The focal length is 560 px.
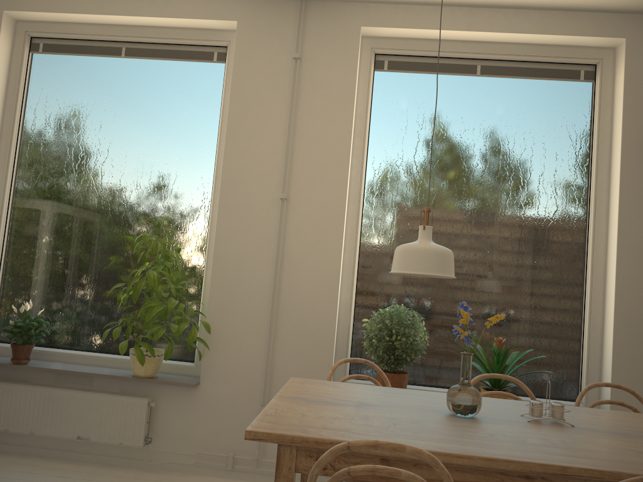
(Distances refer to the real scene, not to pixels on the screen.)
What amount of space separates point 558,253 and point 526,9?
147 cm

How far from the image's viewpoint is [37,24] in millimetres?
3740

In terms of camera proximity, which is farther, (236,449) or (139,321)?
(139,321)

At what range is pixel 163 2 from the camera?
353cm

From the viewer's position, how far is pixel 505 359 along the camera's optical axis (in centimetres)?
305

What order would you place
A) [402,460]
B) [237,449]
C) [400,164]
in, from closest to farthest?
1. [402,460]
2. [237,449]
3. [400,164]

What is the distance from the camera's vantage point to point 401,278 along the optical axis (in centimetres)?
342

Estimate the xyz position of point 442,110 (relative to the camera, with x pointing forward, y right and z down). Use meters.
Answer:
(3.49, 0.76, -0.79)

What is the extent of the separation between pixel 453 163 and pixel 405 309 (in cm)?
98

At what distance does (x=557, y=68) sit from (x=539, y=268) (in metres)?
1.25

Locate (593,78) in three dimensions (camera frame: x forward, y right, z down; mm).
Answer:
(3432, 1674, -975)

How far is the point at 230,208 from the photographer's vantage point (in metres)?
3.37

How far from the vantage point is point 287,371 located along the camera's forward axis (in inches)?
128

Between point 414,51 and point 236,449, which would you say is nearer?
point 236,449

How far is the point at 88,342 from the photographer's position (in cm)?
355

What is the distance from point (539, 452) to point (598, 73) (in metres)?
2.71

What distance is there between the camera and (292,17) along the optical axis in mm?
3447

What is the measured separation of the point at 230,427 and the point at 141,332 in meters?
0.84

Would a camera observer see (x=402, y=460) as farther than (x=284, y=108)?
No

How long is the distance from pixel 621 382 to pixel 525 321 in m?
0.59

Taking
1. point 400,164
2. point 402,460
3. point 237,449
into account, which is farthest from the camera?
point 400,164

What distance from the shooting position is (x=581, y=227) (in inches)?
132

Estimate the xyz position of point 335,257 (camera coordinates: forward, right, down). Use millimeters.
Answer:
(3290, 80, 119)
